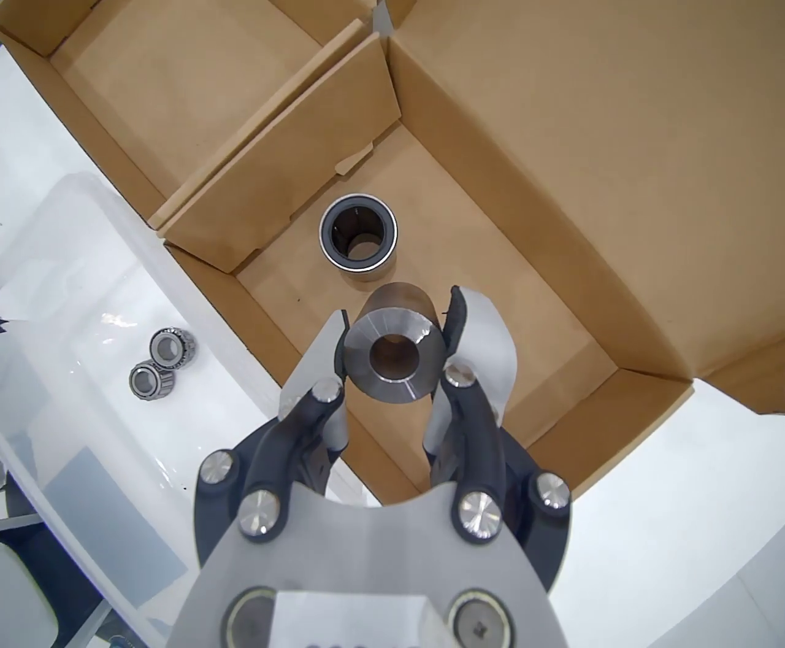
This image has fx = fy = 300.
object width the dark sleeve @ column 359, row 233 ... 5.1 centimetres
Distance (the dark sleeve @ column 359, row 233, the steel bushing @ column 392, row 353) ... 13.9 centimetres
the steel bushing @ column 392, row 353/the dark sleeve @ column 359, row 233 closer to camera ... The steel bushing
